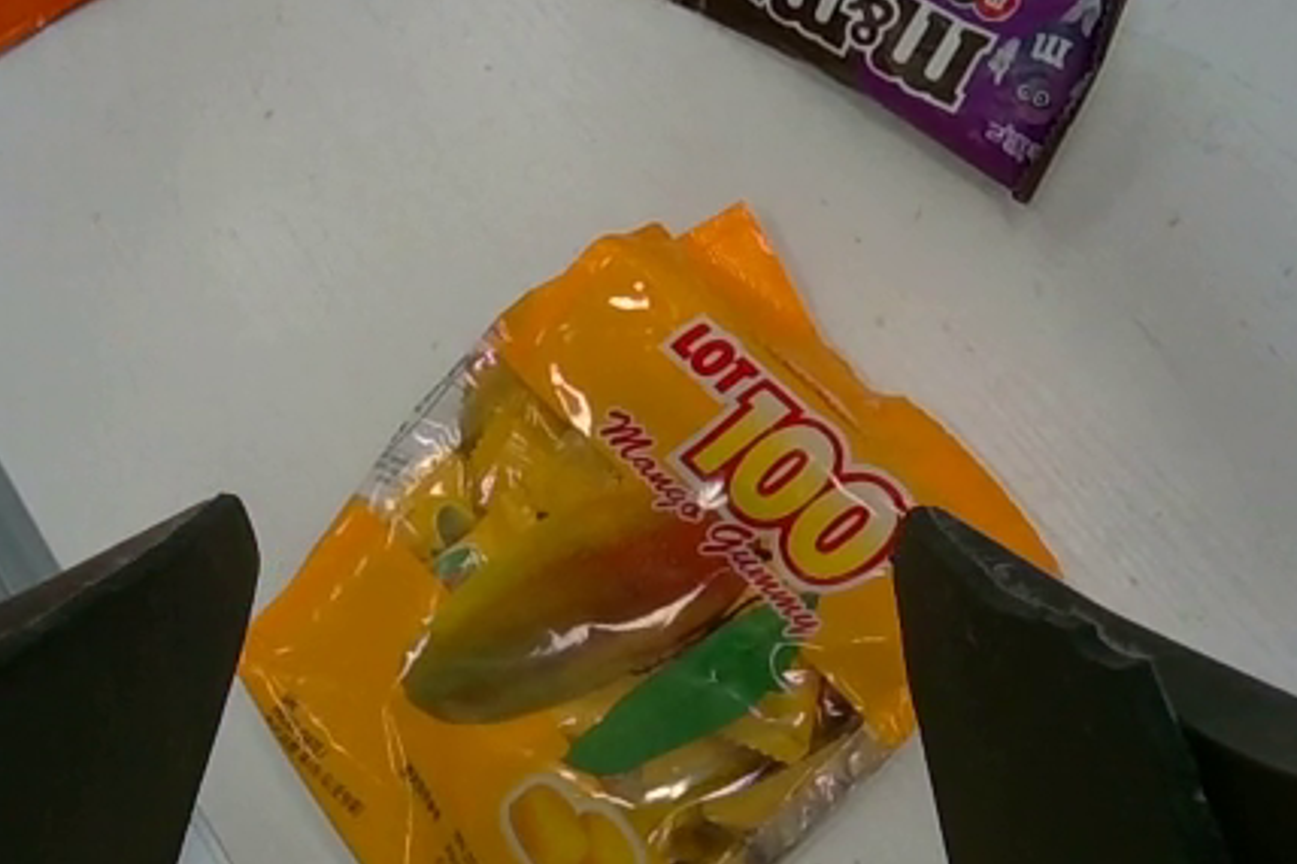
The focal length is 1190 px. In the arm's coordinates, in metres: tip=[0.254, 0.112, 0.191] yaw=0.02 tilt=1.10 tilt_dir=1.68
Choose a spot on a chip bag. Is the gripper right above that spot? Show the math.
Chip bag: pixel (577, 671)
Going straight down, the gripper lands at: (689, 584)
Offset right in the picture ≈ -0.025 m
Offset up in the picture ≈ -0.019 m
Picture right, in the arm's axes = (cos(yaw), sin(yaw)) = (cos(0.02), sin(0.02)) = (1.000, 0.020)
Picture up, in the arm's axes = (-sin(yaw), cos(yaw)) = (-0.020, 1.000)
Move = offset right * picture right + offset up * picture up = -0.025 * (1.000, 0.020) + (-0.019) * (-0.020, 1.000) = (-0.025, -0.019) m
New position = tip + move = (0.254, 0.112) + (-0.025, -0.019) = (0.229, 0.093) m
Distance to move = sqrt((-0.025)^2 + (-0.019)^2) = 0.031 m
Lined up (within 0.02 m)? 0.031 >= 0.02, so no
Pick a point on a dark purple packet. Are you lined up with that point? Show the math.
Dark purple packet: pixel (980, 43)
Going straight down, the gripper lands at: (689, 584)
Offset right in the picture ≈ 0.073 m
Offset up in the picture ≈ 0.141 m
Picture right, in the arm's axes = (cos(yaw), sin(yaw)) = (cos(0.02), sin(0.02)) = (1.000, 0.020)
Picture up, in the arm's axes = (-sin(yaw), cos(yaw)) = (-0.020, 1.000)
Move = offset right * picture right + offset up * picture up = 0.073 * (1.000, 0.020) + 0.141 * (-0.020, 1.000) = (0.070, 0.142) m
New position = tip + move = (0.254, 0.112) + (0.070, 0.142) = (0.324, 0.254) m
Distance to move = sqrt(0.070^2 + 0.142^2) = 0.158 m
Lined up (within 0.02 m)? 0.158 >= 0.02, so no
